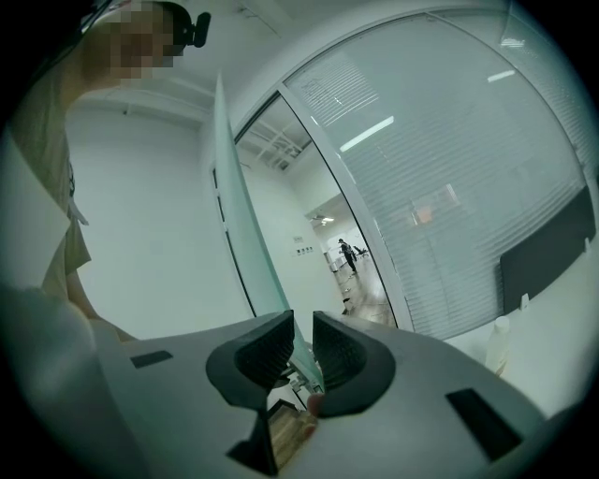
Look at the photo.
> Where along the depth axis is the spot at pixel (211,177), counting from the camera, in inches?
Depth: 41.0 in.
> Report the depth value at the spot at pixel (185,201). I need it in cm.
It's 101.4 cm away.
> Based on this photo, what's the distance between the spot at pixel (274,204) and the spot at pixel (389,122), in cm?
Just about 180.7 cm.
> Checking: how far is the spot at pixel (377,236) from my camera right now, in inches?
17.4 in, roughly.
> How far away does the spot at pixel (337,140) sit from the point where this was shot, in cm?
It's 48.7 cm away.
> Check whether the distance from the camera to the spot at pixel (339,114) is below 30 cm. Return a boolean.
false
